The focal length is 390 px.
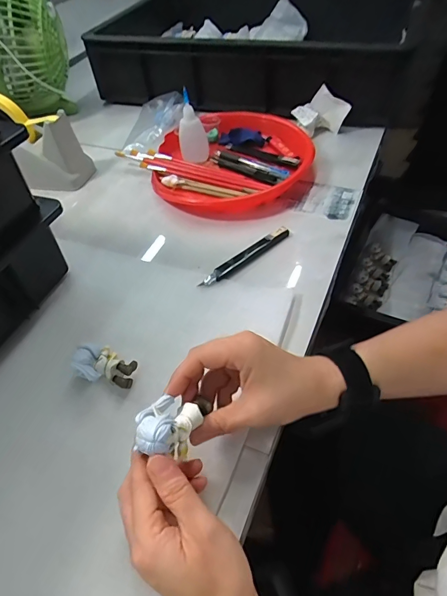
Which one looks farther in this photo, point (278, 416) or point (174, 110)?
point (174, 110)

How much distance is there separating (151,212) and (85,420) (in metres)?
0.31

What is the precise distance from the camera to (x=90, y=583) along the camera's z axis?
0.28 meters

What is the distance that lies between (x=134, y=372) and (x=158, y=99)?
1.917ft

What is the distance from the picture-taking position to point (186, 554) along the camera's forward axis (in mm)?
228

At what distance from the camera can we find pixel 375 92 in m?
0.82

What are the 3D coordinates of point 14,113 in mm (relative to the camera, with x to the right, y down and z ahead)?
(-305, -270, 577)

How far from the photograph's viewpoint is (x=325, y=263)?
1.539 feet

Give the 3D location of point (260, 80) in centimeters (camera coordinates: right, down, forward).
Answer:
(6.3, -37.2, 67.3)

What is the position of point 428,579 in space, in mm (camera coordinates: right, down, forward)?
(193, 264, 371)

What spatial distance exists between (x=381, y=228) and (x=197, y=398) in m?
0.64

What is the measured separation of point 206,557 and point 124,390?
0.18 metres

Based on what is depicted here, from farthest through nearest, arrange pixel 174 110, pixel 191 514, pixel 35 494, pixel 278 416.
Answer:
pixel 174 110
pixel 35 494
pixel 278 416
pixel 191 514

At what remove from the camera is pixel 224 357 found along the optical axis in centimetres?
29.2

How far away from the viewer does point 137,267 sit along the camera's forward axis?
478 millimetres

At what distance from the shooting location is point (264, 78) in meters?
0.67

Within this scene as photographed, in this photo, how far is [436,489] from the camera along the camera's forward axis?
1.735ft

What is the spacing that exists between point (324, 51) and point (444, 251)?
42.4 cm

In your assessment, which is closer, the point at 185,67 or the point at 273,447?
the point at 273,447

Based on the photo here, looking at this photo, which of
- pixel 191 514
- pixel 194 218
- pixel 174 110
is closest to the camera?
pixel 191 514

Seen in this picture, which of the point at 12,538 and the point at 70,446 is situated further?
the point at 70,446

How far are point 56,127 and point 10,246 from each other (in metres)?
0.25

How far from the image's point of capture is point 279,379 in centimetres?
29.4
